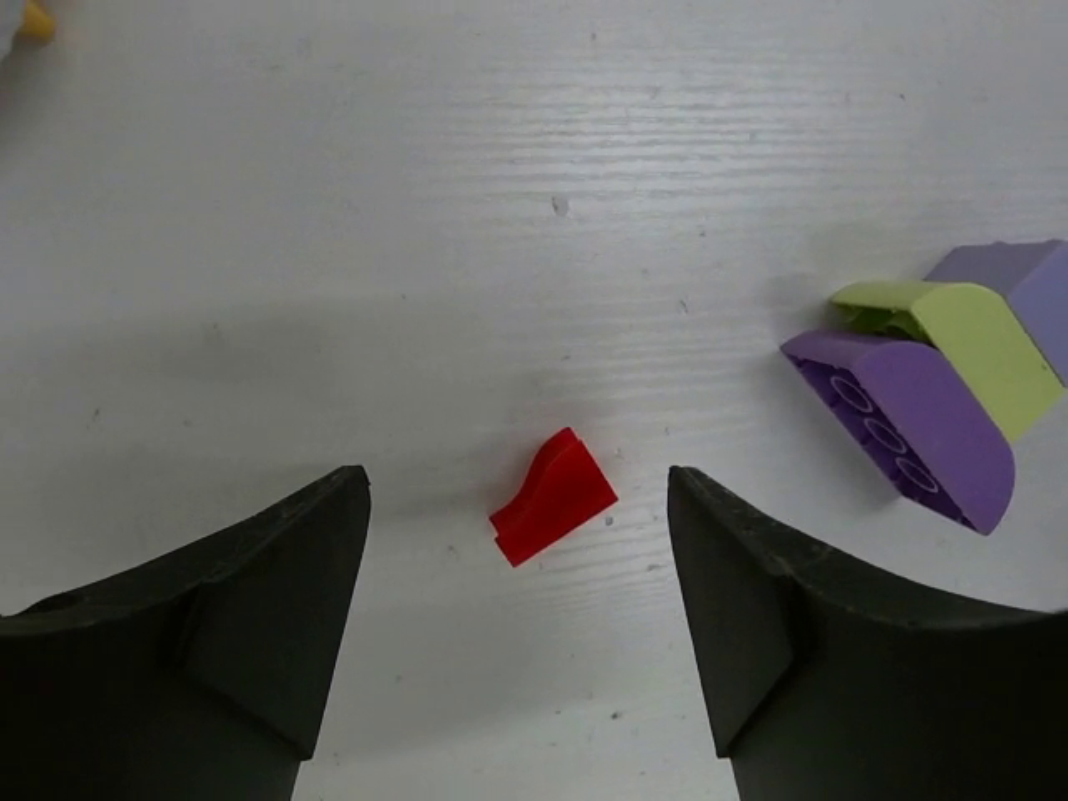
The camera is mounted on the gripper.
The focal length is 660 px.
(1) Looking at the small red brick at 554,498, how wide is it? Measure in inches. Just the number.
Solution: 0.8
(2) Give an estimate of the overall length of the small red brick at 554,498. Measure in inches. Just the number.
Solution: 1.3
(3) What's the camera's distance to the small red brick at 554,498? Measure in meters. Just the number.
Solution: 0.168
